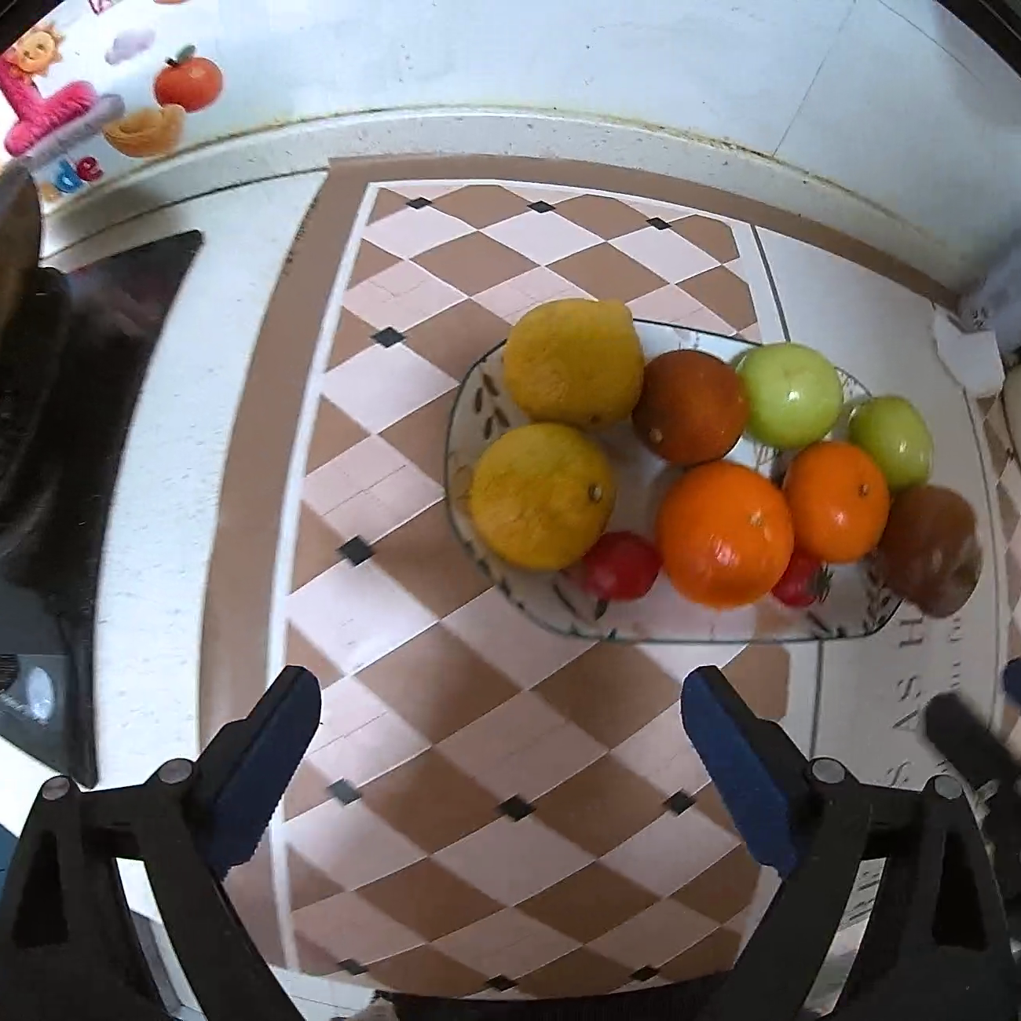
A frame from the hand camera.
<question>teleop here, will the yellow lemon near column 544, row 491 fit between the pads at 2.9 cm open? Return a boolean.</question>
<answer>False</answer>
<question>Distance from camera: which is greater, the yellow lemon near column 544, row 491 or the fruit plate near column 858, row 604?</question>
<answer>The fruit plate</answer>
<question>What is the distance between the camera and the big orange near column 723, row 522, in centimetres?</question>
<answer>Around 17.8 cm</answer>
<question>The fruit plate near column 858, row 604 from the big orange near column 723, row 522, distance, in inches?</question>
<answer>Around 4.8 in</answer>
